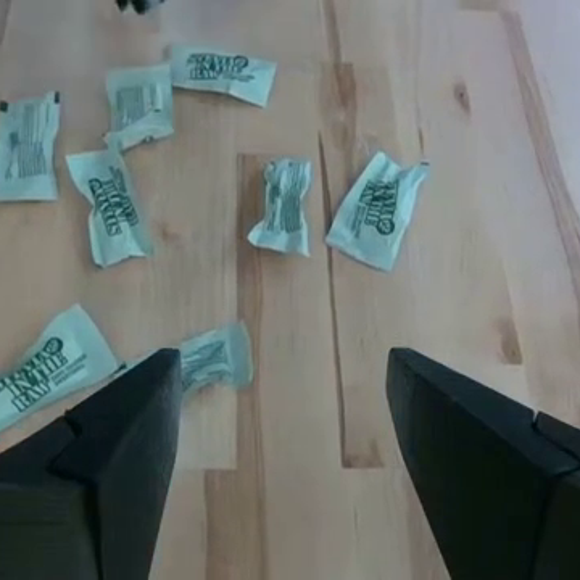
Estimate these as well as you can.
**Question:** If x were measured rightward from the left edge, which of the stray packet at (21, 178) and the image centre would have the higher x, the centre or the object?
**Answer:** the centre

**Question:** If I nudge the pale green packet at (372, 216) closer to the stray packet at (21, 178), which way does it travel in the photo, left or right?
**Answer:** left

